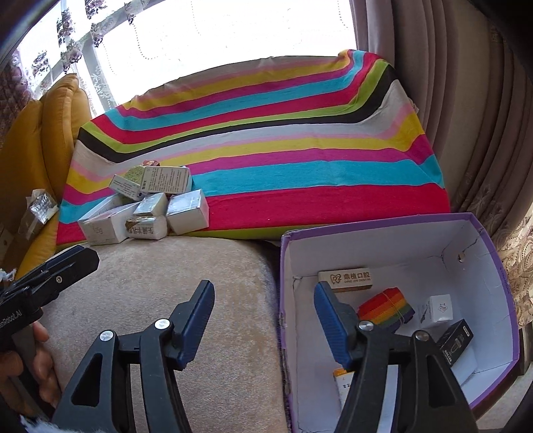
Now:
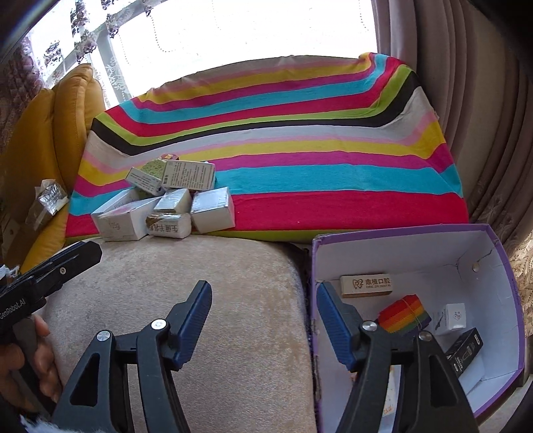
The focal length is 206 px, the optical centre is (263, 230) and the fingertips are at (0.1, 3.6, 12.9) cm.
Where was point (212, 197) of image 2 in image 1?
[186, 199]
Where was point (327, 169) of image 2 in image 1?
[301, 166]
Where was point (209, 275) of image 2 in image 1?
[178, 271]
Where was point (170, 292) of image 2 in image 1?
[142, 288]
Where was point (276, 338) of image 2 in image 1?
[239, 330]
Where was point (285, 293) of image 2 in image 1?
[252, 288]
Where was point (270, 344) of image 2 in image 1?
[233, 336]
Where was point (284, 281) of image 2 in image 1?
[252, 276]
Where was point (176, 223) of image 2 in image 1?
[151, 226]
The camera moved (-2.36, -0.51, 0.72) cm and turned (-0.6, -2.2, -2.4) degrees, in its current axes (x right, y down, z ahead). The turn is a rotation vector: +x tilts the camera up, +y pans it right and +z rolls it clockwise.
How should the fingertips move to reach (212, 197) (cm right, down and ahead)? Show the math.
Match in image 1: (186, 199)
Lens distortion: too large to triangulate
Depth ≈ 23.2 cm
Right of the camera ≈ -5.9 cm
Down from the camera ≈ -3.9 cm
From the fingertips = (right, down, depth) − fingertips = (-5.9, -3.9, 23.2) − (0.1, 3.6, 12.9) = (-6.0, -7.5, 10.3) cm
Between the fingers? no
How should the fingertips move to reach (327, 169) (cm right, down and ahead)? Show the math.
Match in image 1: (301, 166)
Lens distortion: too large to triangulate
Depth ≈ 29.0 cm
Right of the camera ≈ 9.8 cm
Down from the camera ≈ -9.3 cm
From the fingertips = (right, down, depth) − fingertips = (9.8, -9.3, 29.0) − (0.1, 3.6, 12.9) = (9.7, -12.9, 16.1) cm
Between the fingers? no
